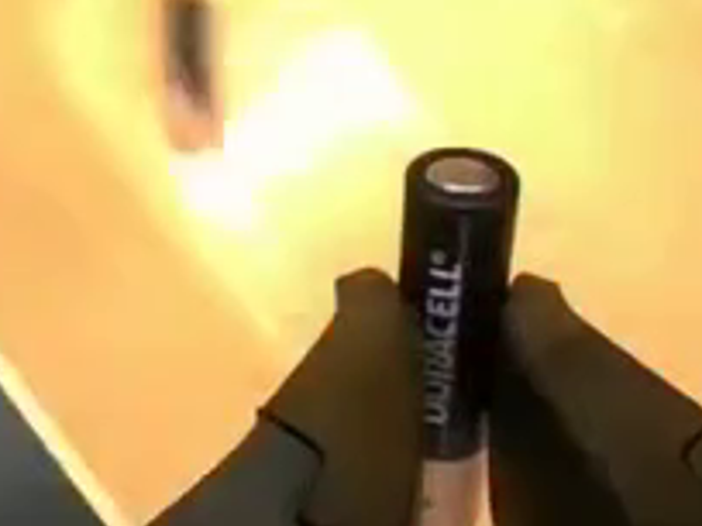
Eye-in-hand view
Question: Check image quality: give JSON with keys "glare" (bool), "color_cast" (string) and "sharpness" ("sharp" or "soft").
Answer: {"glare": true, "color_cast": "warm yellow", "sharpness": "soft"}

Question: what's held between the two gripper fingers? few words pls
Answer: a Duracell battery

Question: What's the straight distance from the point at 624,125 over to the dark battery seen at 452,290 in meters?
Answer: 0.189 meters

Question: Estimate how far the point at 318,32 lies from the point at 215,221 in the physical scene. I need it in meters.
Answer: 0.053 meters

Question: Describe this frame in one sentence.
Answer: A dark two-fingered gripper holds a black and copper Duracell battery upright over a brightly lit yellow-orange surface, with a blurry dark object with a coppery end at the top left.

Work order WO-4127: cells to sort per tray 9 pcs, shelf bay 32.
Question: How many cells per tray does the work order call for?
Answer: The work order calls for 9 pcs per tray.

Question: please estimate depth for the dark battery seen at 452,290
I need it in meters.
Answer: 0.097 meters

